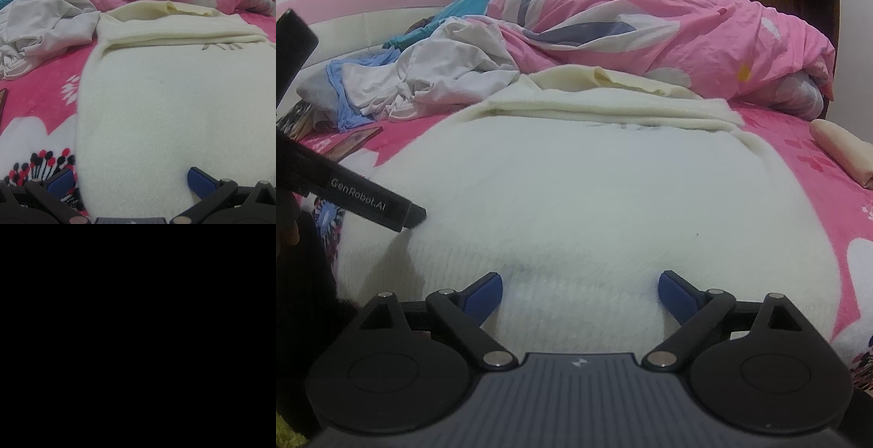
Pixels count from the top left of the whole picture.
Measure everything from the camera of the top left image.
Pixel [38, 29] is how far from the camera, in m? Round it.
0.32
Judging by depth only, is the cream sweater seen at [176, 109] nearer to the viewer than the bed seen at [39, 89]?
yes
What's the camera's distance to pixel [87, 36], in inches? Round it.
14
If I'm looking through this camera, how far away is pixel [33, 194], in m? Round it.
0.07
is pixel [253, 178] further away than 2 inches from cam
yes
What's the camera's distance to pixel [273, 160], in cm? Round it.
14
